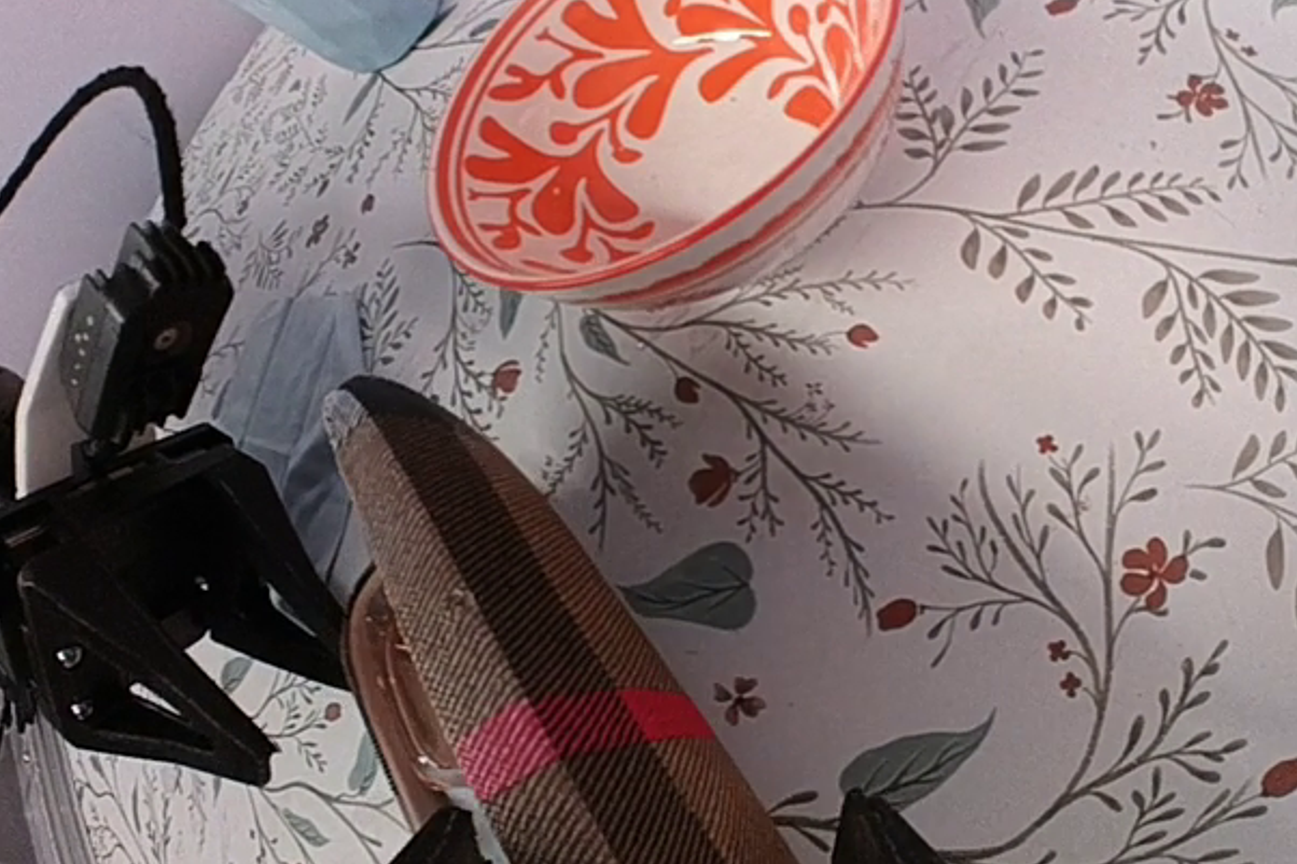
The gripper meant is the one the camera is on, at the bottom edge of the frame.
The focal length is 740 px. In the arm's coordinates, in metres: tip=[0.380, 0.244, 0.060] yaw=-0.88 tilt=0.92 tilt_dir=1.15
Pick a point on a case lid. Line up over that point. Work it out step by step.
Case lid: pixel (582, 684)
Spot straight below the gripper: (658, 838)
Gap right in the image ~ -0.002 m
Gap up in the image ~ 0.021 m
Image right, in the arm's axes = (cos(yaw), sin(yaw)) = (cos(-0.88), sin(-0.88)) = (0.637, -0.771)
Image up, in the arm's axes = (-sin(yaw), cos(yaw)) = (0.771, 0.637)
Move = gap right * image right + gap up * image up = -0.002 * (0.637, -0.771) + 0.021 * (0.771, 0.637) = (0.015, 0.015) m
Target = tip + move = (0.380, 0.244) + (0.015, 0.015) = (0.395, 0.259) m
Distance to move = sqrt(0.015**2 + 0.015**2) = 0.021 m
Already lined up (within 0.02 m)? 0.021 >= 0.02, so no
